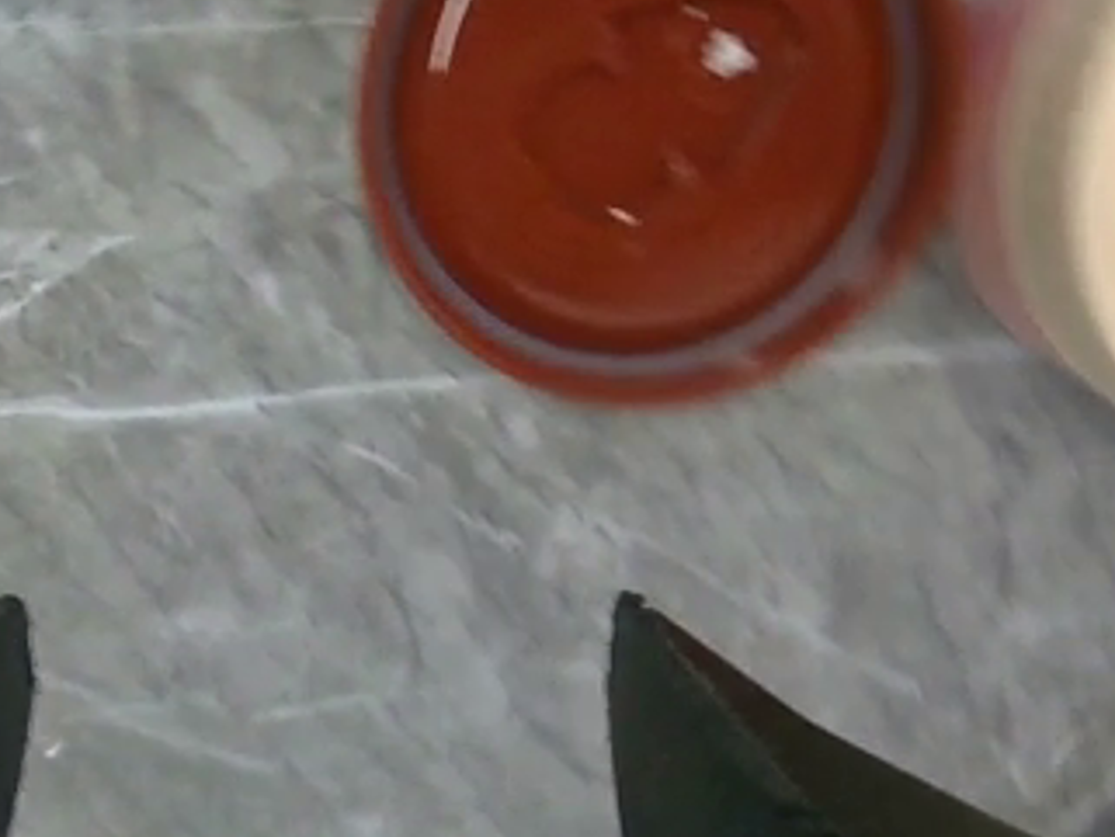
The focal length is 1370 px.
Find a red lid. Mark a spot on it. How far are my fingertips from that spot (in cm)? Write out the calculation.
Where the fingertips would meet: pixel (309, 634), depth: about 14.9 cm
Red lid: pixel (661, 57), depth: about 26.7 cm
Ahead = object depth - fingertip depth = 26.7 - 14.9 = 11.8 cm
Right of the fingertips: about 6.5 cm
Down from the fingertips: about -9.8 cm
Distance = sqrt(ahead^2 + right^2 + down^2) = sqrt(11.8^2 + 6.5^2 + (-9.8)^2) = 16.7 cm
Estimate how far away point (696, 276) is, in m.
0.282
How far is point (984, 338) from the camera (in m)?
0.298
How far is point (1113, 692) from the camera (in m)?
0.329
